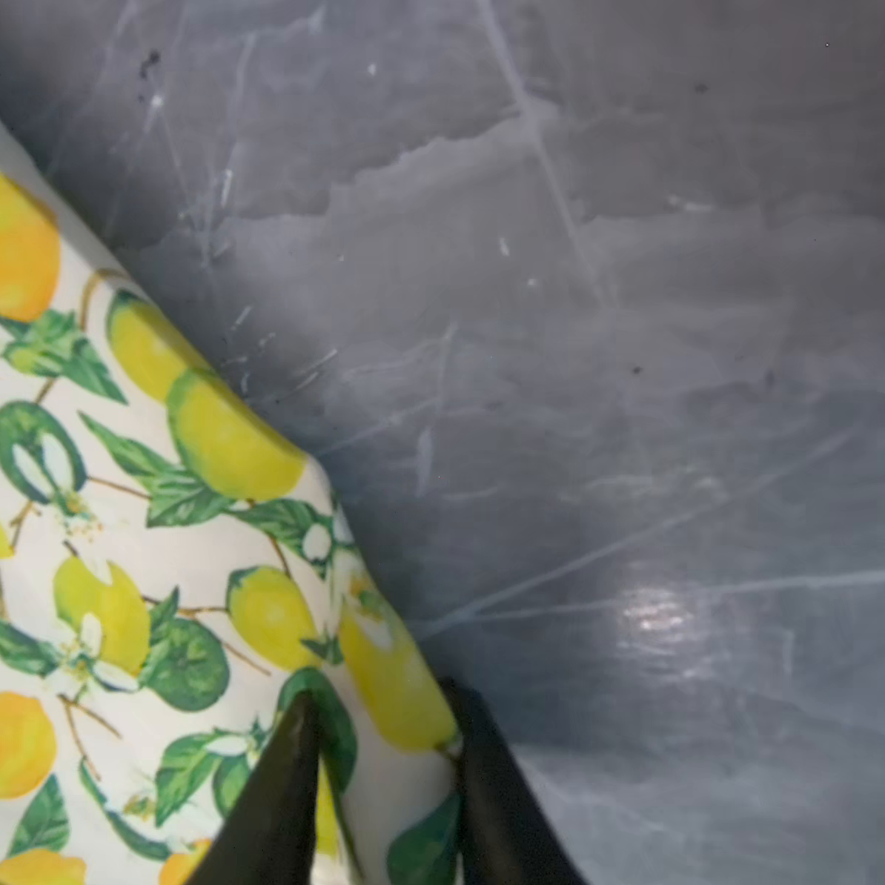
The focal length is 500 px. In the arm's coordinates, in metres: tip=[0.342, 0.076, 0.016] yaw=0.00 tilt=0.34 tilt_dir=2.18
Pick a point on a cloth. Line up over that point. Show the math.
Cloth: pixel (29, 576)
Going straight down, the gripper lands at: (390, 719)
Error right in the picture ≈ -0.076 m
Error up in the picture ≈ 0.021 m
Picture right, in the arm's axes = (cos(yaw), sin(yaw)) = (cos(0.00), sin(0.00)) = (1.000, 0.000)
Picture up, in the arm's axes = (-sin(yaw), cos(yaw)) = (0.000, 1.000)
Move = error right × picture right + error up × picture up = -0.076 × (1.000, 0.000) + 0.021 × (0.000, 1.000) = (-0.076, 0.021) m
New position = tip + move = (0.342, 0.076) + (-0.076, 0.021) = (0.266, 0.097) m
Distance to move = √((-0.076)² + 0.021²) = 0.079 m
Lined up before moving (within 0.02 m)? 0.079 ≥ 0.02, so no
